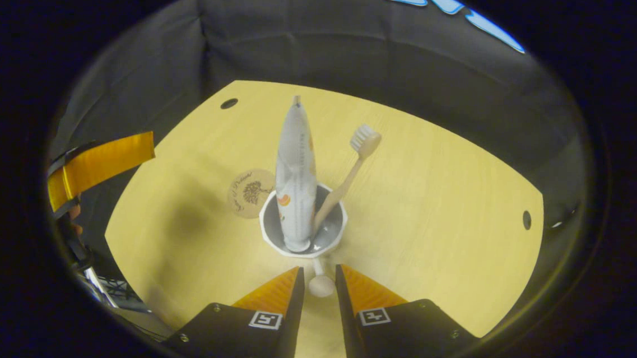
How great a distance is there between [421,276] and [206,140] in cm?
52.2

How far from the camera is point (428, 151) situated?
315 millimetres

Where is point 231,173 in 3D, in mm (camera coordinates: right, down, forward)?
(-159, -14, 314)

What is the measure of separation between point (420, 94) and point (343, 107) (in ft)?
0.822

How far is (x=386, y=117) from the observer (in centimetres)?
37.8

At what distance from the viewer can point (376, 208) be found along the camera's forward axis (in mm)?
259

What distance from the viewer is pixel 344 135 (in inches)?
13.76

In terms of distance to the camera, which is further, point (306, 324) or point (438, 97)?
point (438, 97)

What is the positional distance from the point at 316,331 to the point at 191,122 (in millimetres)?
644

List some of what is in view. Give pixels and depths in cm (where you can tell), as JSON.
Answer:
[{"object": "round knob", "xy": [321, 284]}, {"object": "desktop", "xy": [433, 214], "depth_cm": 24.2}, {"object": "cup", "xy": [333, 232]}, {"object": "coaster", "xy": [250, 193], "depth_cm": 28.5}]

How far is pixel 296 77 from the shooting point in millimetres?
608

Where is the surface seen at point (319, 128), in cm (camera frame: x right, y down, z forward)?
(0.2, -11.9, 36.6)

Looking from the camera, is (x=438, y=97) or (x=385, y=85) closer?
(x=438, y=97)

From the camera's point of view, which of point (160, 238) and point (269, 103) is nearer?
point (160, 238)

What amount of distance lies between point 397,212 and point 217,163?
13.43 inches

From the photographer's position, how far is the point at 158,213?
27.9 centimetres

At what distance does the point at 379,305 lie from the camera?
7.6 centimetres

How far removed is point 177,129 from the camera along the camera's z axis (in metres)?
0.439
